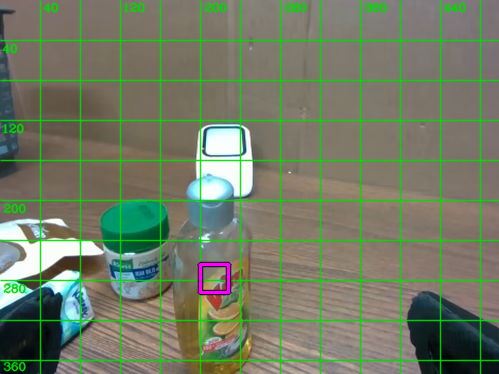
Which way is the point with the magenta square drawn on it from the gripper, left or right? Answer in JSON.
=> {"result": "left"}
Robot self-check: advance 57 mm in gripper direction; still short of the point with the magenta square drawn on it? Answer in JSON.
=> {"result": true}
